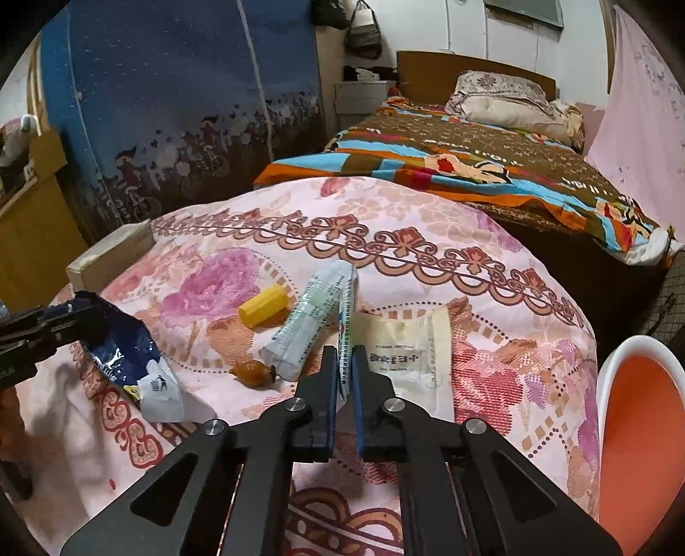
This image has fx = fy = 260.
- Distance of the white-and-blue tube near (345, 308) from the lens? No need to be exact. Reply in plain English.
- The estimated depth of the white-and-blue tube near (345, 308) from the camera is 13 centimetres.
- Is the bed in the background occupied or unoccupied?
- Unoccupied
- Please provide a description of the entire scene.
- A black gripper extends over a surface covered with a pink floral cloth, where a pale tube, a beige packet, a small yellow object and a small brown object lie, while another black gripper holds a dark blue packet at the left. Behind the surface stands a bed with a multicoloured patterned cover and pillows. A dark blue decorated curtain hangs on the left, and a pink cloth hangs on the right.
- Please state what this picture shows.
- The picture shows black gripper jaws over a floral-patterned cloth on which several small items lie, with a bed in the background.
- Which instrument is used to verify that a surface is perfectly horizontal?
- A spirit level
